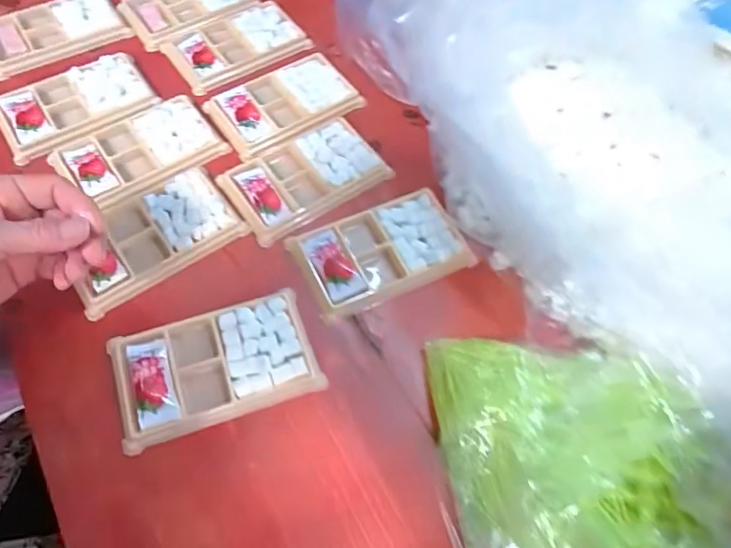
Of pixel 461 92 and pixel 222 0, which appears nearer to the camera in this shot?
pixel 461 92

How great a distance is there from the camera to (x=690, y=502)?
32.3cm

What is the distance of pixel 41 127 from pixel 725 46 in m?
0.592

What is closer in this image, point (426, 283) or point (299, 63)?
point (426, 283)

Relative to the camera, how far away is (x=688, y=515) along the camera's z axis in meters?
0.321

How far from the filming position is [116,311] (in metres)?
0.355

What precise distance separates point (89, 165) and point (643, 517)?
18.42 inches

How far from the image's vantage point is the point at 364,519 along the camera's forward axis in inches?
12.90

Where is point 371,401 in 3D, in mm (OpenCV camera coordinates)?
(2, 89, 360)

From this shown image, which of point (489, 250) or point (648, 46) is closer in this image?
point (489, 250)

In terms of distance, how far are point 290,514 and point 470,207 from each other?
27.6cm

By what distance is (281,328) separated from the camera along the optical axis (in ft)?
1.173

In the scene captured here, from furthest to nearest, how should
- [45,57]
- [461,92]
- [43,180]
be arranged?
1. [45,57]
2. [461,92]
3. [43,180]

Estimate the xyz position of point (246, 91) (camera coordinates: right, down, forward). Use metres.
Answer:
(-0.115, -0.176, 0.454)

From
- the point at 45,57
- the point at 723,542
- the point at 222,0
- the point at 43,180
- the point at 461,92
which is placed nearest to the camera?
the point at 43,180

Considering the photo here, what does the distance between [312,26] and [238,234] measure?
323 millimetres

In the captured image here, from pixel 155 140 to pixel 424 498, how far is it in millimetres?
350

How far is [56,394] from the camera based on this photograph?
1.054 feet

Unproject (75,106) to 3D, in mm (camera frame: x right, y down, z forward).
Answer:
(-270, -155, 420)

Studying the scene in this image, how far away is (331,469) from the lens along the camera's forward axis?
33.6cm

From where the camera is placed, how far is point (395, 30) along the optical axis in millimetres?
422

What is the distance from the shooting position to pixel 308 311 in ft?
1.242

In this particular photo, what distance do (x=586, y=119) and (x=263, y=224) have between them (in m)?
0.304
